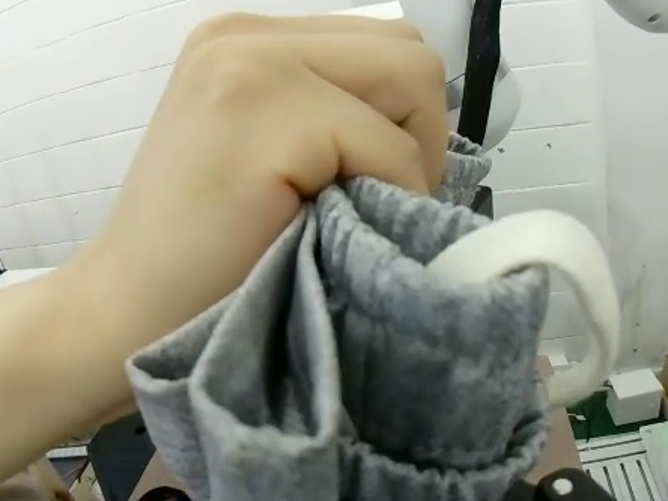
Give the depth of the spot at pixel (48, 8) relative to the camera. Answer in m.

1.60

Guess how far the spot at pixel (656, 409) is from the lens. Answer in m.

1.43

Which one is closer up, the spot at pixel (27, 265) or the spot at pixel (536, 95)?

spot at pixel (536, 95)

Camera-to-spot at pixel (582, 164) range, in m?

1.59

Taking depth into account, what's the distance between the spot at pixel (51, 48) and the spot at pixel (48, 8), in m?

0.15

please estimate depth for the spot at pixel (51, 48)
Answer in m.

1.65

